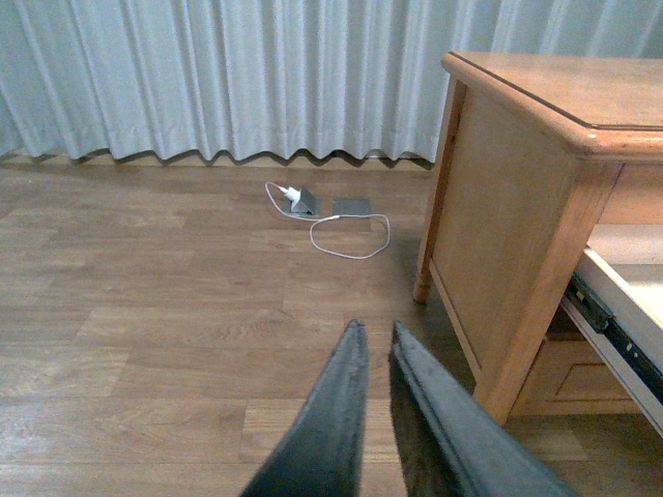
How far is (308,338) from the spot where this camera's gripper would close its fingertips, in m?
0.77

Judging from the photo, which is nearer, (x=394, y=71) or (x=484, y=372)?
(x=484, y=372)

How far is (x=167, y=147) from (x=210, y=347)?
3.308 feet

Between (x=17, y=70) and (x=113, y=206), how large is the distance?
601mm

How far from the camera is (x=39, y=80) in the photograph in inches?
55.49

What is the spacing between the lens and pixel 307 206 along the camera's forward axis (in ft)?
4.27

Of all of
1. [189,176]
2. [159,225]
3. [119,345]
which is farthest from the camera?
[189,176]

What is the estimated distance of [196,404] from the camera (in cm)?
71.2

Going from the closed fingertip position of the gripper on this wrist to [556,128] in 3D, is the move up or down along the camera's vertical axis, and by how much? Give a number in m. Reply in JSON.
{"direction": "up", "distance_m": 0.130}

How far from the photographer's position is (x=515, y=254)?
0.48 m

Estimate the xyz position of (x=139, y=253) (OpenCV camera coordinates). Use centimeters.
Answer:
(-50.5, -0.2, 108.4)

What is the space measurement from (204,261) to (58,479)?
566 mm

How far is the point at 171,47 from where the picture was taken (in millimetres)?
1368

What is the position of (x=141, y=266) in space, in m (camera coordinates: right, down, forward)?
(-0.478, 0.032, 1.038)

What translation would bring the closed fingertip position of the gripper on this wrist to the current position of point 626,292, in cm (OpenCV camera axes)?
(25.2, 1.3, 26.1)

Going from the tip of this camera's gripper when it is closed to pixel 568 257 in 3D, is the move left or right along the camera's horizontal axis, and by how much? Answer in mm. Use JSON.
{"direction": "right", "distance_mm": 227}

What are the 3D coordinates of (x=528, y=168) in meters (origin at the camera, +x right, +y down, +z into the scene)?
(0.212, -0.092, 0.440)

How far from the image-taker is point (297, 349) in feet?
2.72

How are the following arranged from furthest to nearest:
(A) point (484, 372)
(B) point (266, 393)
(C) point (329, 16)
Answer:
(C) point (329, 16)
(B) point (266, 393)
(A) point (484, 372)

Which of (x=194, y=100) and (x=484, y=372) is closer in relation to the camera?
(x=484, y=372)

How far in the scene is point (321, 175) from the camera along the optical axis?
1.56m

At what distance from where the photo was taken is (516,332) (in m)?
0.47

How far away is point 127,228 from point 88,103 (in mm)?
608

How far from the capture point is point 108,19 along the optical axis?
4.287 ft

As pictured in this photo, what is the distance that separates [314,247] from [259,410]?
527mm

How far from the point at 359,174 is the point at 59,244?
39.89 inches

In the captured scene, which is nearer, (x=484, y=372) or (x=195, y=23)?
(x=484, y=372)
